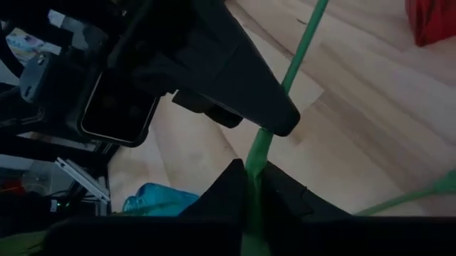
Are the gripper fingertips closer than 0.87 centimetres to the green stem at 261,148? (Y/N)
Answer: N
